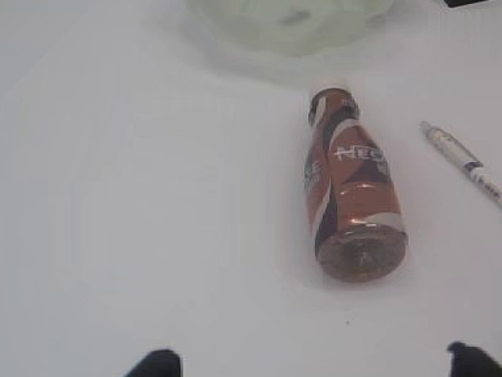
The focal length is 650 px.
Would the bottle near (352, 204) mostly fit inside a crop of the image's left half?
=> no
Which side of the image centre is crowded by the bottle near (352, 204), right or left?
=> right
